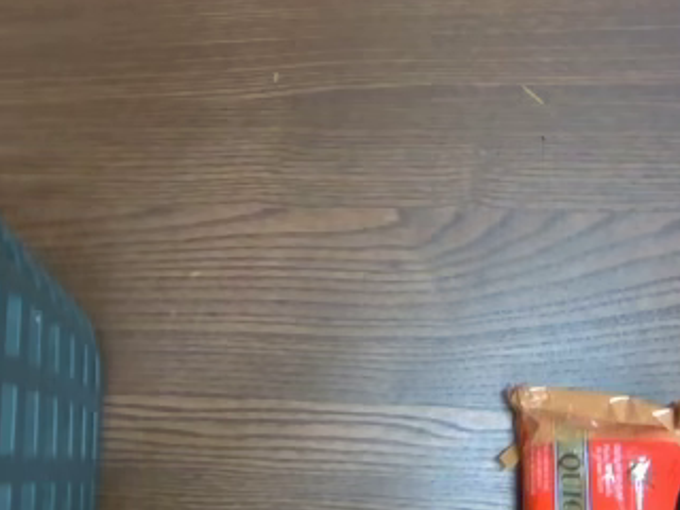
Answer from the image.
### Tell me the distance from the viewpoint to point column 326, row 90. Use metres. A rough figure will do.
0.47 m.

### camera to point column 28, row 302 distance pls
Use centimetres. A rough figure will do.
28 cm.

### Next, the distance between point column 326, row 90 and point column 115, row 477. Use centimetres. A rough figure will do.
28 cm.

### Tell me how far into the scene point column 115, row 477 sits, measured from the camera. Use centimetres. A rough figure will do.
40 cm.

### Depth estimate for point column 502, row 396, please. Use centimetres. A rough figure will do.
41 cm.

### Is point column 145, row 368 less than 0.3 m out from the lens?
Nope.

